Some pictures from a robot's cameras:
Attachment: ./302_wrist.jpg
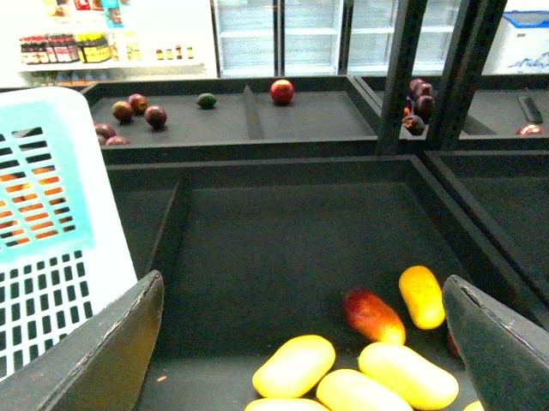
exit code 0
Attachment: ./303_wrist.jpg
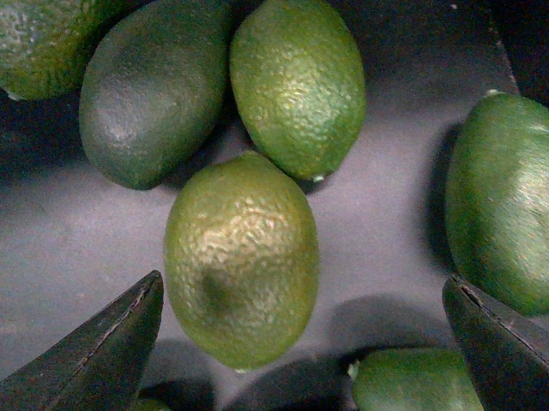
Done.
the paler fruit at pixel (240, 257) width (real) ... 0.06 m.
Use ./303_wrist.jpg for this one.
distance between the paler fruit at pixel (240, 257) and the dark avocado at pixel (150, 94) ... 0.07 m.
